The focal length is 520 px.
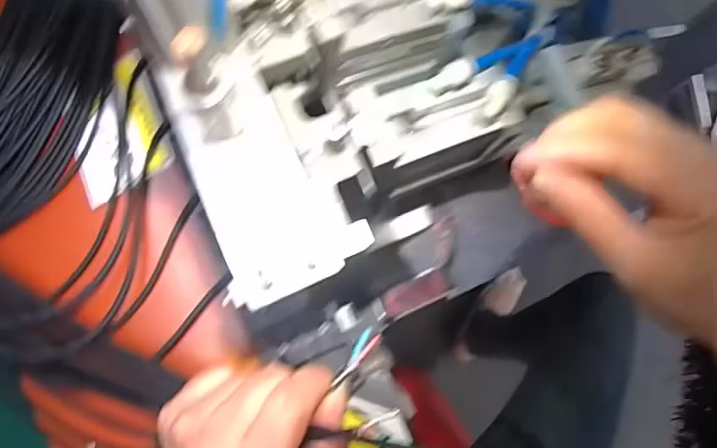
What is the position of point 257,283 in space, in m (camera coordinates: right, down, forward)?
(-0.041, 0.023, 0.207)

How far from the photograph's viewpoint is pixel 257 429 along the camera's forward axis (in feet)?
0.615

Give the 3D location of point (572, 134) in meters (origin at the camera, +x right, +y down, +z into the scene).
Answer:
(0.078, -0.035, 0.179)

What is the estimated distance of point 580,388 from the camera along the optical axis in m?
0.545

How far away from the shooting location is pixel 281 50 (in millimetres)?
266

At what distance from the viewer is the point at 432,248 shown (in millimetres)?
429

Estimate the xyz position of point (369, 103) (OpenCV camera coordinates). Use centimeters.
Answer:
(0.5, -6.0, 25.4)

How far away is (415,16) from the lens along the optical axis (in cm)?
27.5

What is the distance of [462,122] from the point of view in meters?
0.276

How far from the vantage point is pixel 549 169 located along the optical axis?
0.597 ft

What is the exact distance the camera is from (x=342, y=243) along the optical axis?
215 mm

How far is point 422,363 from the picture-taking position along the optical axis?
3.408ft
